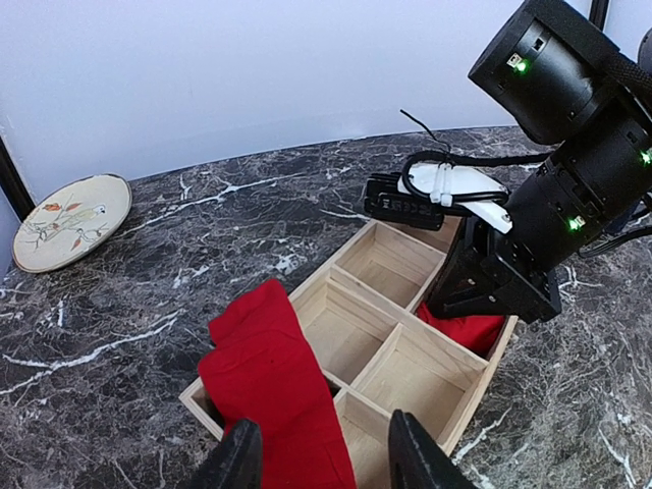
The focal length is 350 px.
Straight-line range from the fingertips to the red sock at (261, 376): 0.134 meters.
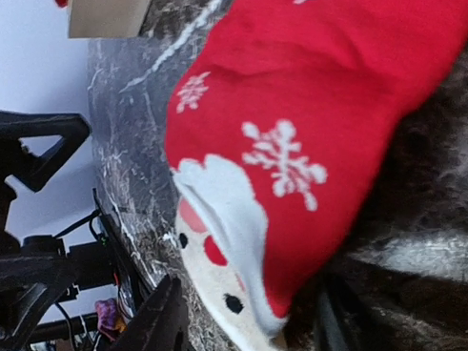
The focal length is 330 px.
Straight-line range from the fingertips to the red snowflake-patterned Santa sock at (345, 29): 0.063 meters.
